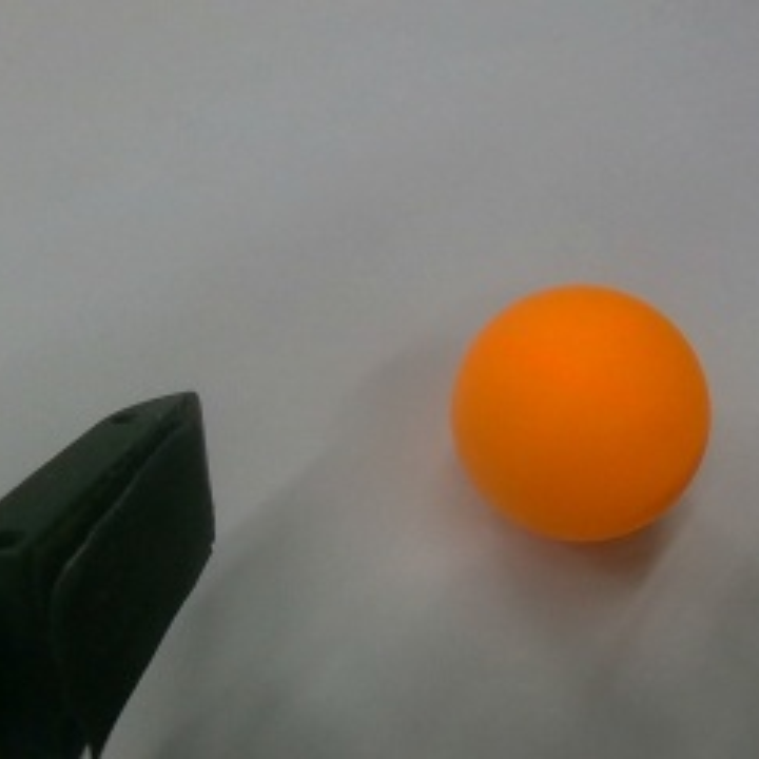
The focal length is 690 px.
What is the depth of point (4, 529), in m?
0.062
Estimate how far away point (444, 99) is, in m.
0.192
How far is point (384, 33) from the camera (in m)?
0.209
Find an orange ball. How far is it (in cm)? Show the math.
Pixel: (580, 396)
Edges: (466, 355), (693, 468)
Apparent size = sqrt((693 - 466)^2 + (468 - 355)^2) = 254 px
Physical size ≈ 3.7 cm
Distance = focal length * physical size / apparent size = 690 * 3.7 / 254 = 10.1 cm
